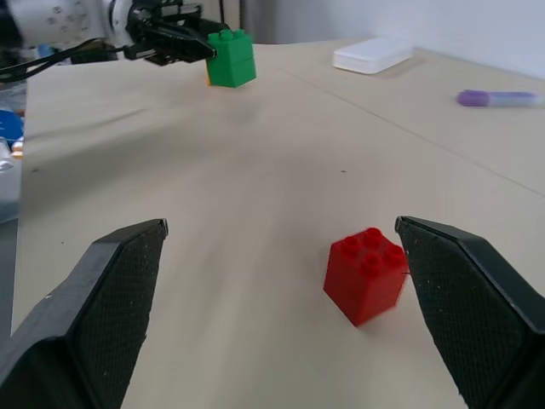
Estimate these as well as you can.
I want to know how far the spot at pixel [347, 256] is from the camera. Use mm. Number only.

174

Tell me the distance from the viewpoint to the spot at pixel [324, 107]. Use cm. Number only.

44.5

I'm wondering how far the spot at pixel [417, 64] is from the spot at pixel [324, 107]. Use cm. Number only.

32.0

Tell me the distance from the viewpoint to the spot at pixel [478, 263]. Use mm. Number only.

68

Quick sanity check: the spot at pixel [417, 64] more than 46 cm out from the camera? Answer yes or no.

yes

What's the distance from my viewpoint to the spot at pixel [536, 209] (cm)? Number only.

25.9

